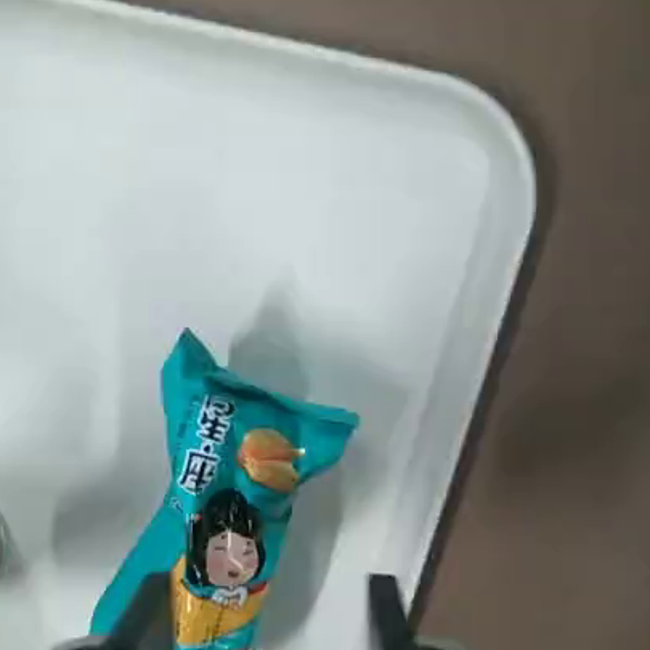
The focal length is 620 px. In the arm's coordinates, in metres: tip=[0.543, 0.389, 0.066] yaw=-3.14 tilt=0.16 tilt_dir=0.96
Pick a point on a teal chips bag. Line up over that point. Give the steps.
Teal chips bag: pixel (228, 533)
Spot straight below the gripper: (286, 547)
Gap right in the picture ≈ -0.014 m
Gap up in the picture ≈ 0.010 m
Picture right, in the arm's axes = (cos(yaw), sin(yaw)) = (cos(-3.14), sin(-3.14)) = (-1.000, -0.002)
Picture up, in the arm's axes = (-sin(yaw), cos(yaw)) = (0.002, -1.000)
Move = gap right × picture right + gap up × picture up = -0.014 × (-1.000, -0.002) + 0.010 × (0.002, -1.000) = (0.014, -0.010) m
New position = tip + move = (0.543, 0.389) + (0.014, -0.010) = (0.557, 0.379) m
Length of the move = √(0.014² + (-0.010)²) = 0.017 m
Already lined up (within 0.02 m)? 0.017 < 0.02, so yes
